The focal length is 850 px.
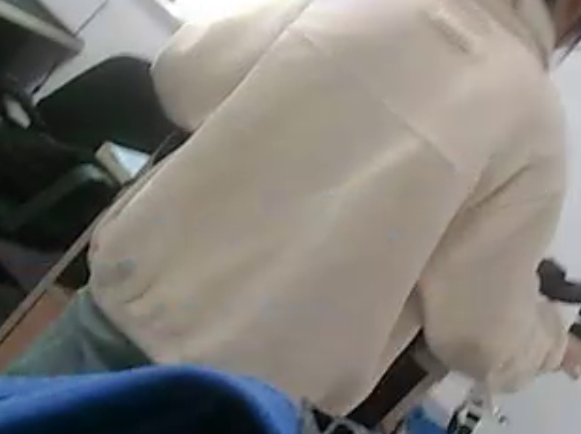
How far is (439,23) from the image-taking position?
886 millimetres

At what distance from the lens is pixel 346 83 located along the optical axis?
0.894m

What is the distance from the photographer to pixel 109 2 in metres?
2.365

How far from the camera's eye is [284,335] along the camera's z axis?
883 mm

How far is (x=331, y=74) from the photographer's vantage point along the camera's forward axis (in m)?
0.897

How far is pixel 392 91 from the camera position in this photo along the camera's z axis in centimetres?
88.7

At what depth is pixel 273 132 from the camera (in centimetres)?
91.7

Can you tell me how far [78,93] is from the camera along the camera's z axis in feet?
6.570

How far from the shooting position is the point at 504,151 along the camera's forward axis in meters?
0.855
